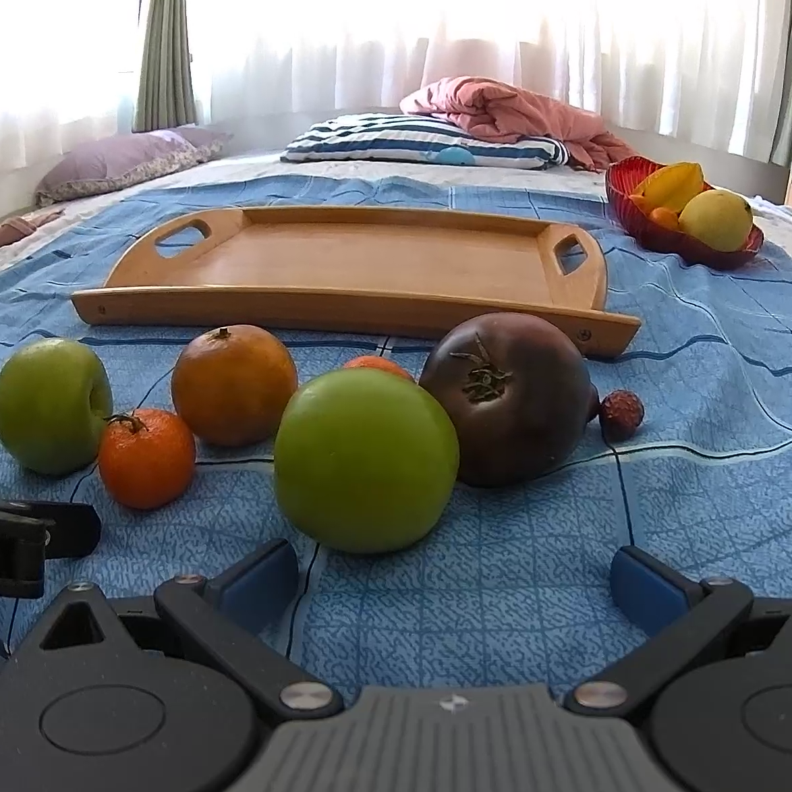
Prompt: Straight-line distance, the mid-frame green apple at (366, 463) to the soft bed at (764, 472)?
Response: about 6.3 inches

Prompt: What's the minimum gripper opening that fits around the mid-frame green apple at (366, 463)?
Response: about 2.1 inches

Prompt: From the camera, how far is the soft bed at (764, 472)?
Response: about 7.1 inches

